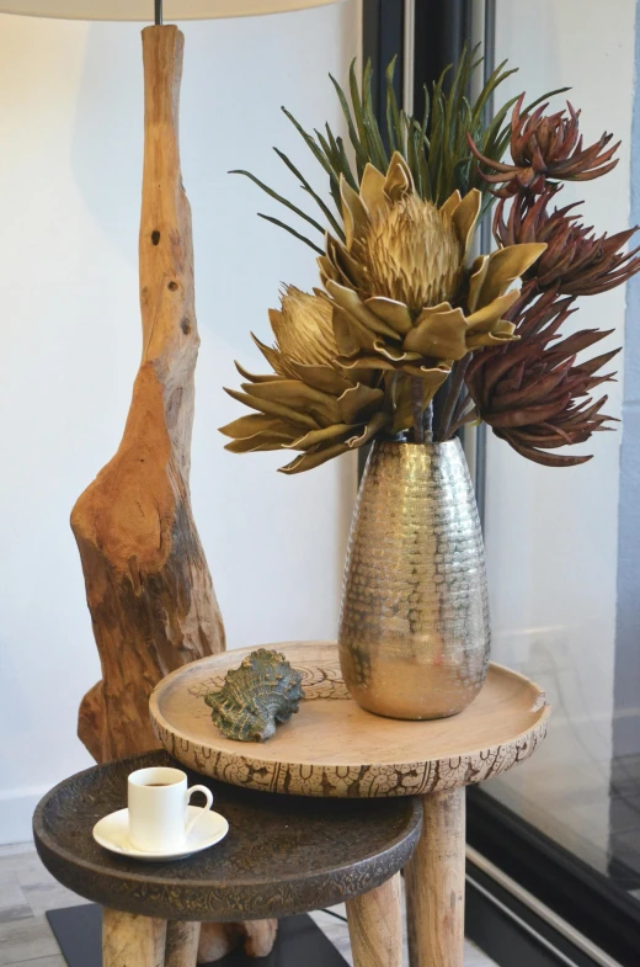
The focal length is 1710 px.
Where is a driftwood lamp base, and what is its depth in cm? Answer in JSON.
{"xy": [153, 477], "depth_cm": 186.5}
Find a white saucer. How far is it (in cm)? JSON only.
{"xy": [193, 844], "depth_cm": 145.5}
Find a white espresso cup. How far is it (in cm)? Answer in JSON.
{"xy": [161, 808], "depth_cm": 143.2}
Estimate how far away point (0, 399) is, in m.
2.353
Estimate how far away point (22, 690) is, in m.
2.424
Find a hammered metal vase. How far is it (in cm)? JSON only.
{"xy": [415, 585], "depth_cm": 157.3}
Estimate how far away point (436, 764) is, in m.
1.505
